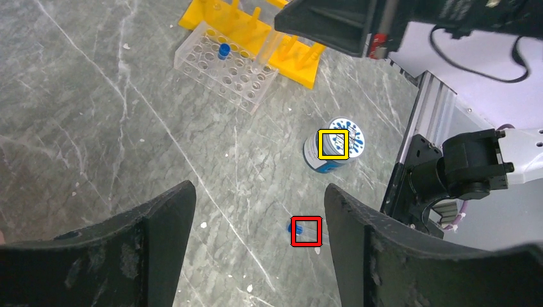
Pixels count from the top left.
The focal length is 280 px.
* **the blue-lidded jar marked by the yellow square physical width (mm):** 60
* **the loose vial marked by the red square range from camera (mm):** 384
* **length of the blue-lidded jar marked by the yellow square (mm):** 92
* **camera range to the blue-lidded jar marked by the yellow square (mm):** 365
